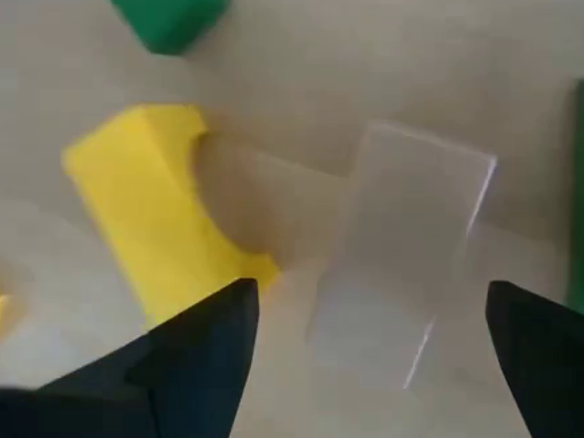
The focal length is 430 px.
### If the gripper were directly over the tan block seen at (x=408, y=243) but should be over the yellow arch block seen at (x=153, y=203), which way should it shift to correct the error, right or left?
Left

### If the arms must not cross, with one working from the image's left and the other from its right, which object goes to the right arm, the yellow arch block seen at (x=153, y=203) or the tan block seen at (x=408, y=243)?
The tan block

